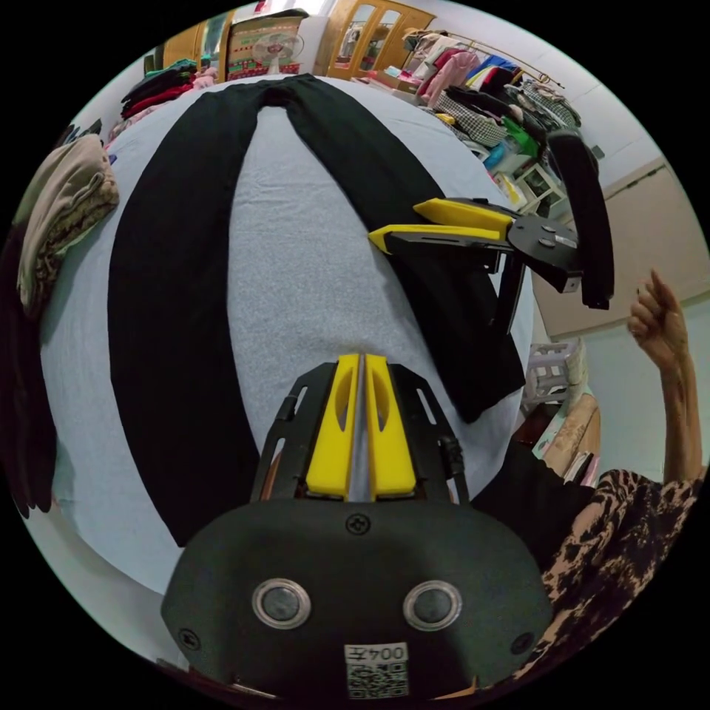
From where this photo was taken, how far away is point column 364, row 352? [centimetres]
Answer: About 12.9 cm.
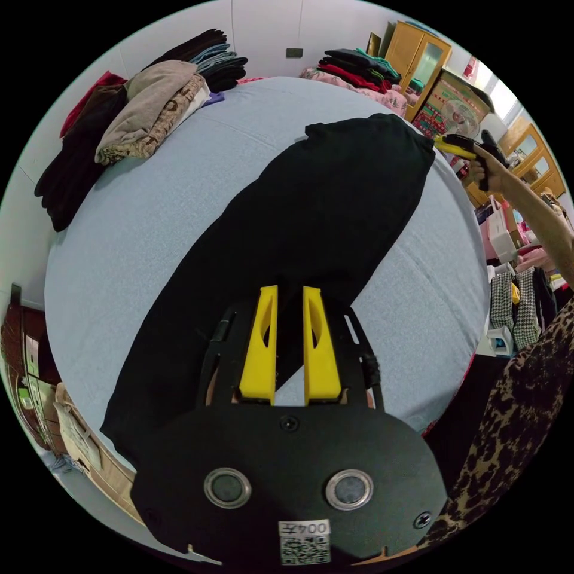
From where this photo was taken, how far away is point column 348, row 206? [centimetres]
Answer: About 20.4 cm.
